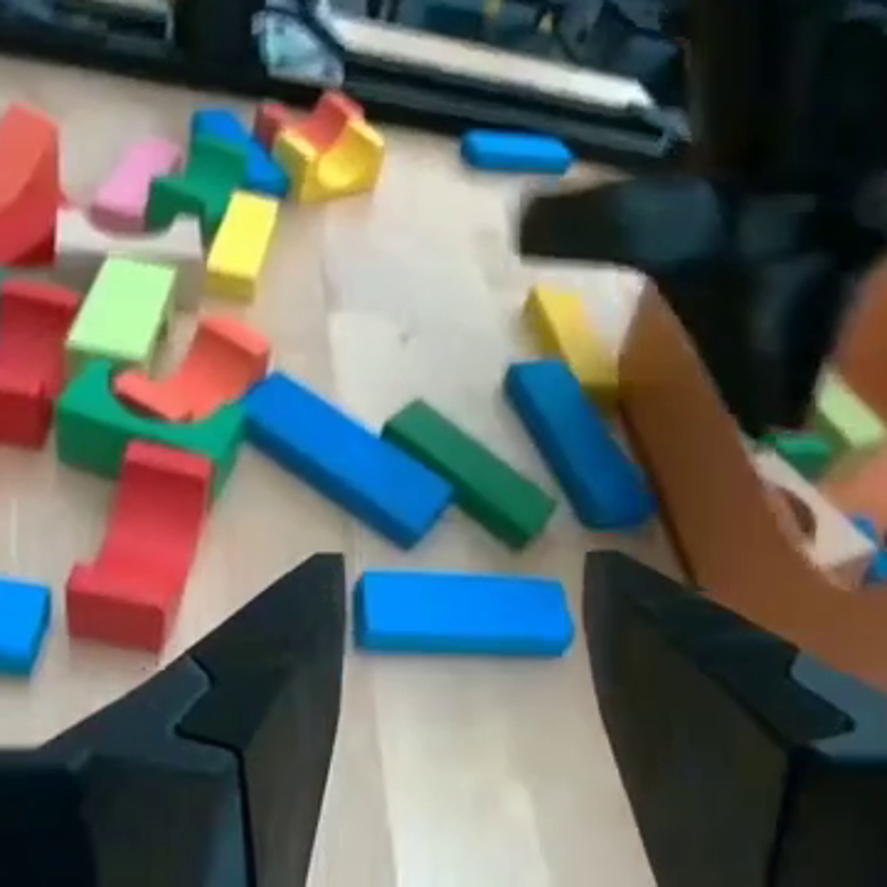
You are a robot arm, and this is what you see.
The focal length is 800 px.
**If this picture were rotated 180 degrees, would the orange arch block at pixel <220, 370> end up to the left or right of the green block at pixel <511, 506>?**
right

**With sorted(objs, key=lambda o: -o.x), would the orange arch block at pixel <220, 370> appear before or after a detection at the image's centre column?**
after

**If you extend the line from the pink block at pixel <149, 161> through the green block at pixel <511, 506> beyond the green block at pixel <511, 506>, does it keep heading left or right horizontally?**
right

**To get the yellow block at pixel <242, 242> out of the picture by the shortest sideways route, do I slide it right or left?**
left

